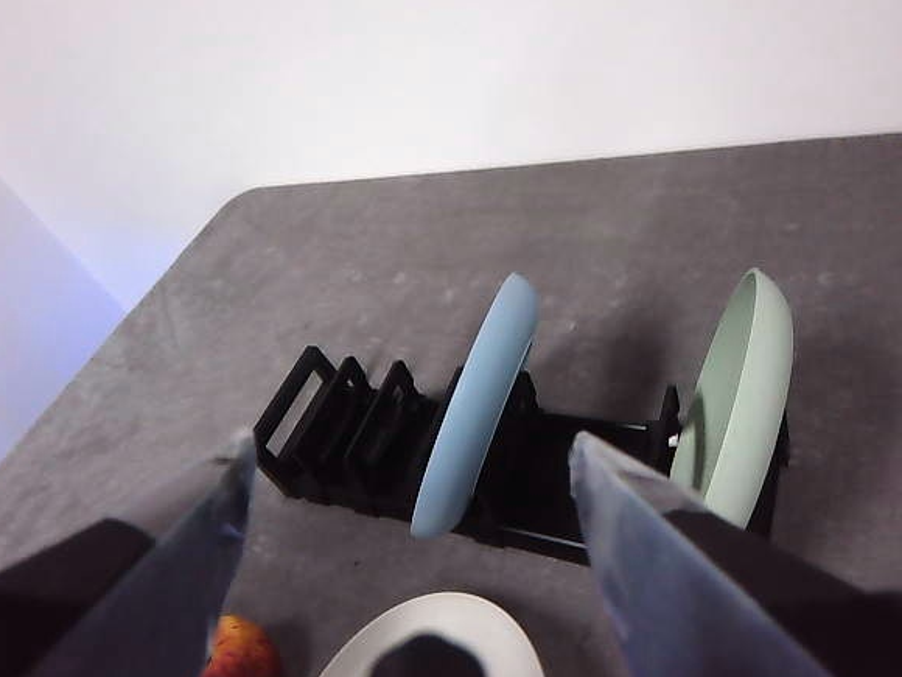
The green plate near [739, 391] and the rack differ in depth, and the closer of them is the green plate.
The apple has a depth from the camera of 47.9 cm.
Physically, the blue plate near [475, 399] is about 18.1 cm in length.
